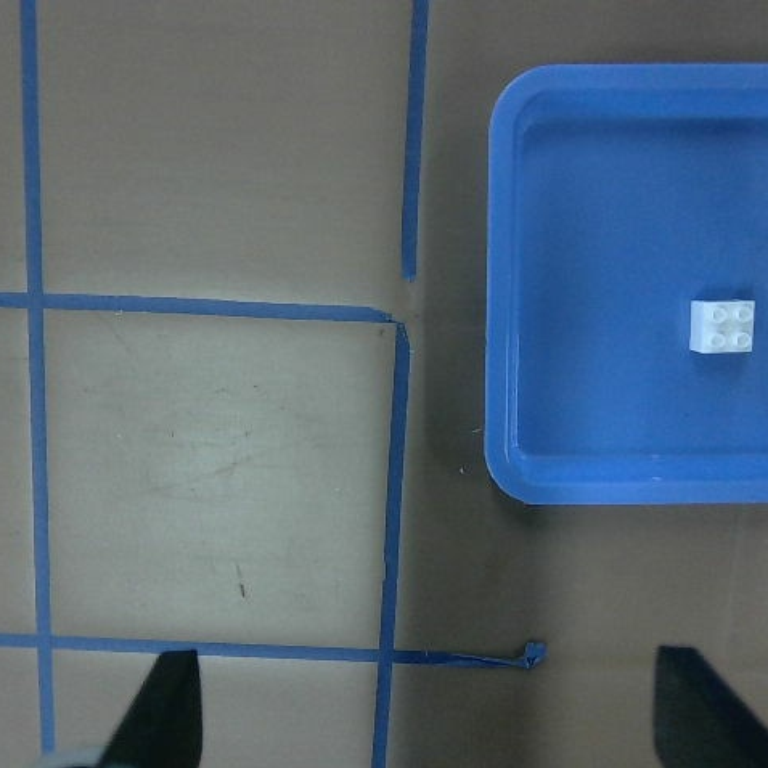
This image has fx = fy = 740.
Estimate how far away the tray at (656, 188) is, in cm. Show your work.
Actual size ≈ 26.5 cm
Edges: (684, 65), (684, 502)
Apparent size = 502 − 65 = 437 px
Depth = focal length × actual size / apparent size = 740 × 26.5 / 437 = 44.9 cm
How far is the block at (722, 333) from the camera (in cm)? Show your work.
Actual size ≈ 3.2 cm
Edges: (722, 301), (722, 352)
Apparent size = 352 − 301 = 51 px
Depth = focal length × actual size / apparent size = 740 × 3.2 / 51 = 46.4 cm
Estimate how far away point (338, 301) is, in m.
0.486
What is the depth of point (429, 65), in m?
0.462
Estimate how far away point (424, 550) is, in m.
0.514
